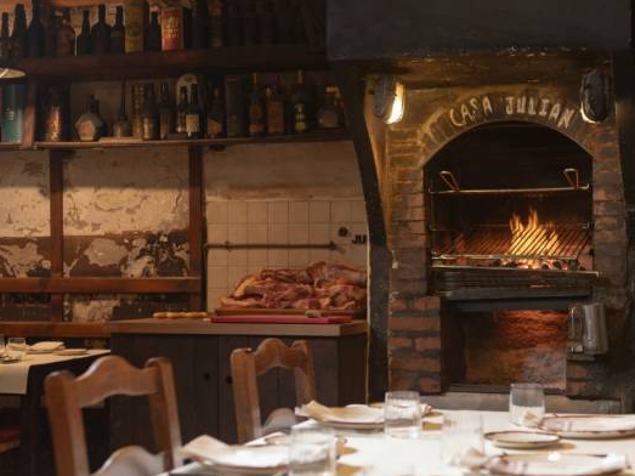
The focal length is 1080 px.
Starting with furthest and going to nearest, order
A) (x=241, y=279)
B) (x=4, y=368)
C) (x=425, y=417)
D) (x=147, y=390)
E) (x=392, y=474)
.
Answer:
(x=241, y=279)
(x=4, y=368)
(x=425, y=417)
(x=147, y=390)
(x=392, y=474)

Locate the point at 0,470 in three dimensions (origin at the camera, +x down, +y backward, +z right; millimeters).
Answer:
(1405, -6579, -1913)

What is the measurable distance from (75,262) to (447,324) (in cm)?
261

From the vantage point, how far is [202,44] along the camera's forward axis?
6.56 m

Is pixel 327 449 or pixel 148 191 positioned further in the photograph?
pixel 148 191

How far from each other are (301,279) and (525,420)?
3121 millimetres

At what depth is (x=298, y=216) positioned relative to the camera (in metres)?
6.54

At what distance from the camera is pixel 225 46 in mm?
6500

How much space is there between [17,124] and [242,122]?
1546 millimetres

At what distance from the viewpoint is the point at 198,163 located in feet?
22.1

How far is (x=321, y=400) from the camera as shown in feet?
18.2

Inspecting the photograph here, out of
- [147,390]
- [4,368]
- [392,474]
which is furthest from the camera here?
[4,368]

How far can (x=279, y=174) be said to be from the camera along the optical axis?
662 centimetres

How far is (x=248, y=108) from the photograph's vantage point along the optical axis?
6.55 m

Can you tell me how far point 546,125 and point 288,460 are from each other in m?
3.41

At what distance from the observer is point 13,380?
5491 mm

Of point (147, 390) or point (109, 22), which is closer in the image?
point (147, 390)

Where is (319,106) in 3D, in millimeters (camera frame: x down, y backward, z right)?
(-785, -6454, 15)

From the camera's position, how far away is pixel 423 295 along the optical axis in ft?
18.8

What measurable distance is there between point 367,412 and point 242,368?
416 mm

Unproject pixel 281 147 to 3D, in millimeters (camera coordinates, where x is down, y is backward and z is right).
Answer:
(-552, -6619, -222)

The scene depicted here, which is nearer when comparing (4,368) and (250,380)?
(250,380)

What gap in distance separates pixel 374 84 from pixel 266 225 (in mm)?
1430
